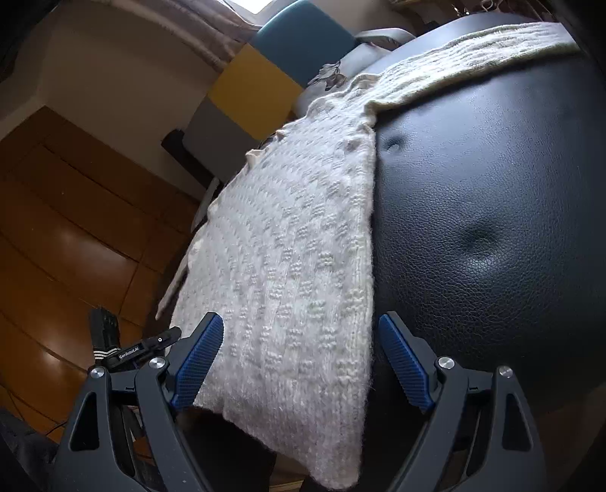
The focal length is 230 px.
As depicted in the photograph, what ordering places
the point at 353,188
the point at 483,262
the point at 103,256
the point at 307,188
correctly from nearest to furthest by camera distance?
the point at 483,262
the point at 353,188
the point at 307,188
the point at 103,256

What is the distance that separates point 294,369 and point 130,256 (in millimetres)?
1549

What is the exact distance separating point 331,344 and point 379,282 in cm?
4.8

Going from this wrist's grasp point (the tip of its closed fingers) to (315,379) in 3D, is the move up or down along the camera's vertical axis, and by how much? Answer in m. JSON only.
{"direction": "down", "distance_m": 0.040}

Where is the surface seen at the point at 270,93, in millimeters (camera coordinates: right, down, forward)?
(-138, -789, 952)

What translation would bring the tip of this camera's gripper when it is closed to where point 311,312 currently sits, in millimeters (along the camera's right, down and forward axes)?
(8, 5, 28)

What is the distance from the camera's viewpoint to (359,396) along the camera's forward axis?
0.102 m

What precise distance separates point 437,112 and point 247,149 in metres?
1.200

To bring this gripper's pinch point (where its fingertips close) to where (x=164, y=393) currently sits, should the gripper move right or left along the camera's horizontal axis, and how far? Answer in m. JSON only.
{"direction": "left", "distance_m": 0.048}

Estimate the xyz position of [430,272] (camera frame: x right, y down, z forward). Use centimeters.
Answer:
(7.3, 1.1, 11.4)

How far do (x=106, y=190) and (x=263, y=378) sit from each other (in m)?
1.849

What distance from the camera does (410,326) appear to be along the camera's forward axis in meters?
0.108

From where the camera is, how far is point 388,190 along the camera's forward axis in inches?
6.57

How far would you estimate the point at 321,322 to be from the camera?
0.145 m

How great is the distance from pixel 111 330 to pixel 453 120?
50.4 centimetres

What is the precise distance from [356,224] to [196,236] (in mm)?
567

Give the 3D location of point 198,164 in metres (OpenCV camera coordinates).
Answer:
(-0.662, -0.578, 1.353)

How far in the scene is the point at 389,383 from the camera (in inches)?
3.90

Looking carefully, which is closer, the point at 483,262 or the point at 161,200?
the point at 483,262

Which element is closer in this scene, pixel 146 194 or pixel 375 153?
pixel 375 153

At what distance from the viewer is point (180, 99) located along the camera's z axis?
3.800 feet

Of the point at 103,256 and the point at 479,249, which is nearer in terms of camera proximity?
the point at 479,249

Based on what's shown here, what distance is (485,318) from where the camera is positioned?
78 mm

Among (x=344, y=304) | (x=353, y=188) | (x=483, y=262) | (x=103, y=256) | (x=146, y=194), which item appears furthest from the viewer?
(x=146, y=194)

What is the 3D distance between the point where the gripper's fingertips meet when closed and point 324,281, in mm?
43

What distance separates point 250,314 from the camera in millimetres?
213

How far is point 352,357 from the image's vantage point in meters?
0.116
